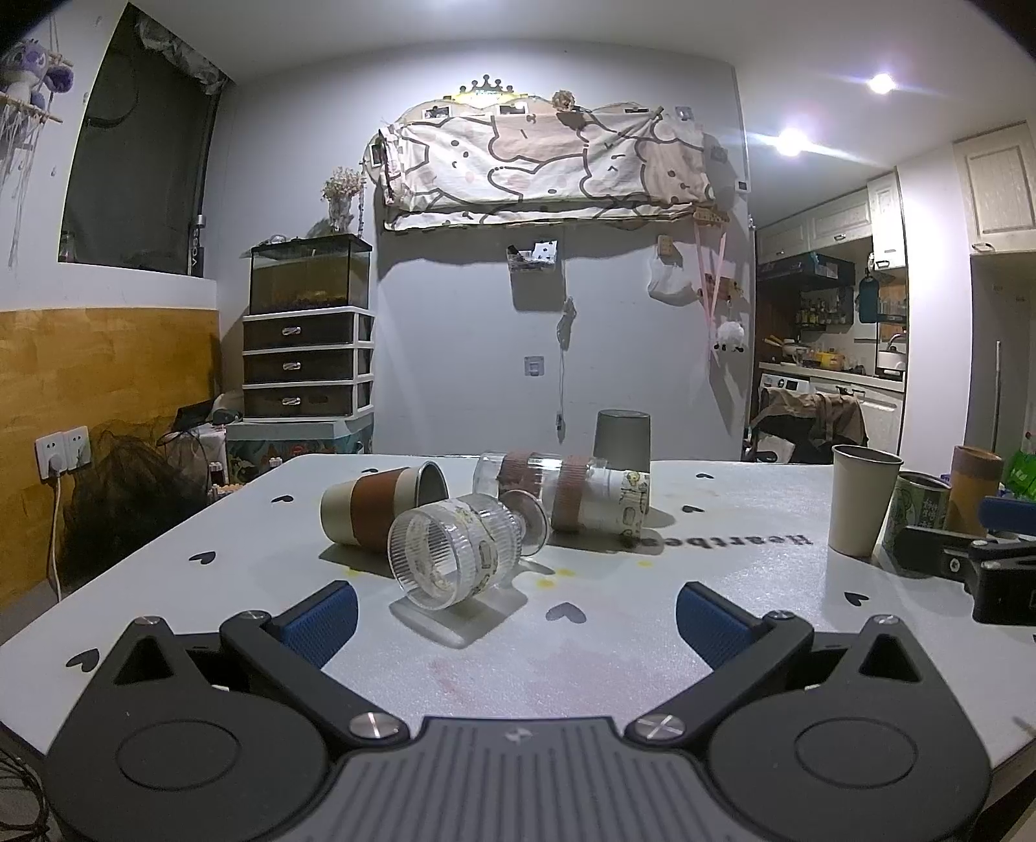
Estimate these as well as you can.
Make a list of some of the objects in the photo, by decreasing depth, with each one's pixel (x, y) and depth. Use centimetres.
- cartoon print cloth: [443, 162]; 118.3 cm
- flower vase: [340, 216]; 116.5 cm
- glass fish tank: [333, 271]; 112.9 cm
- gray cup: [623, 436]; 53.3 cm
- white paper cup: [614, 502]; 45.6 cm
- brown cup: [362, 512]; 40.7 cm
- white paper cup: [864, 478]; 39.1 cm
- dark green cup: [921, 499]; 37.6 cm
- clear plastic cup: [442, 554]; 33.1 cm

